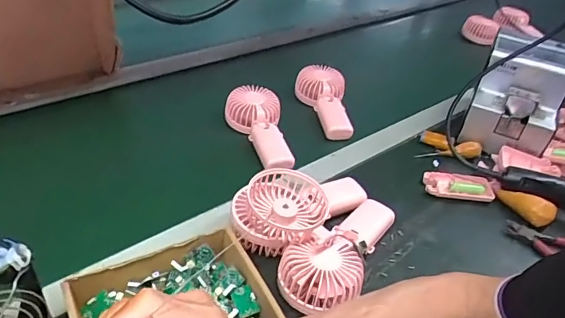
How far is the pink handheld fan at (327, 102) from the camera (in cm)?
78.1
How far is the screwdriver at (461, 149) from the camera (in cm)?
71.2
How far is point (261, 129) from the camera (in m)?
0.68
